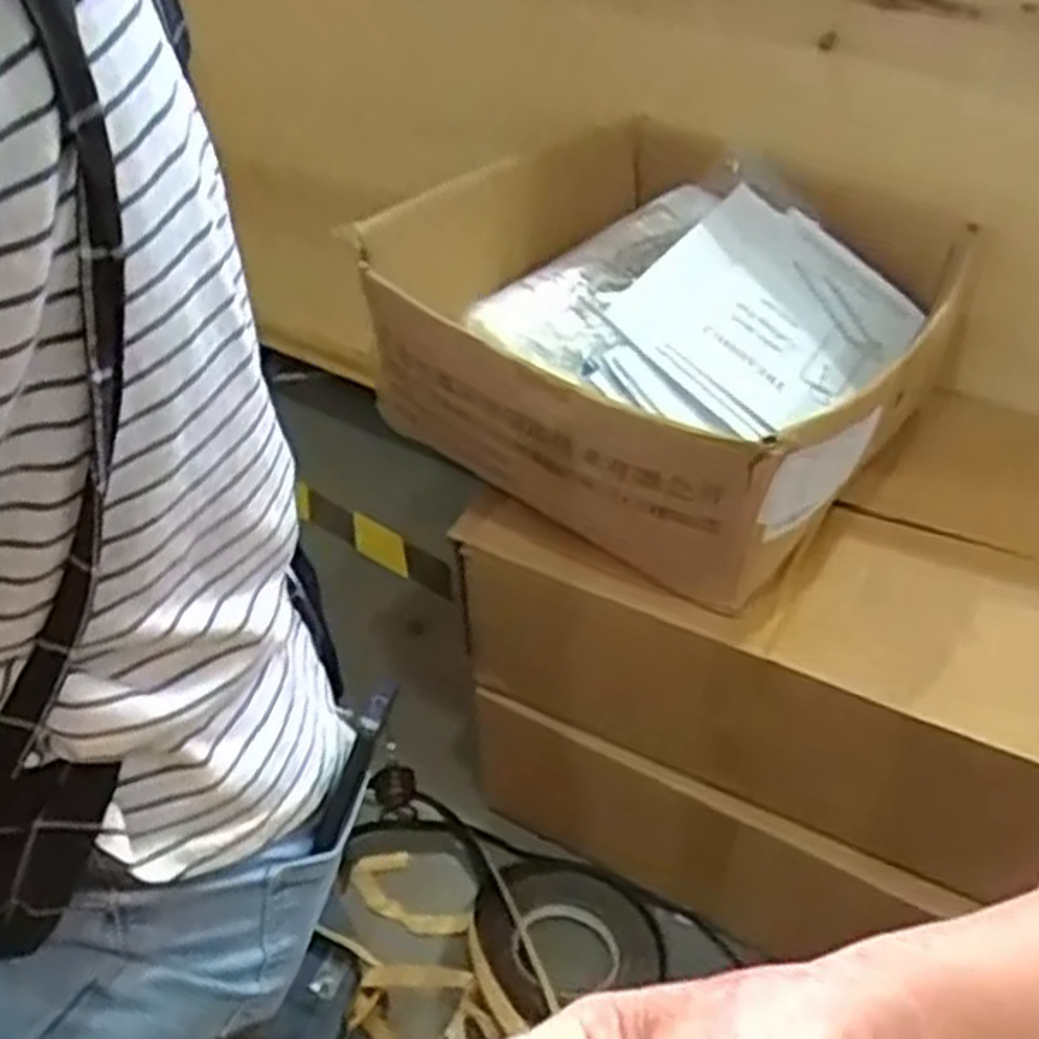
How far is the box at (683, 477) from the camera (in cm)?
82.1
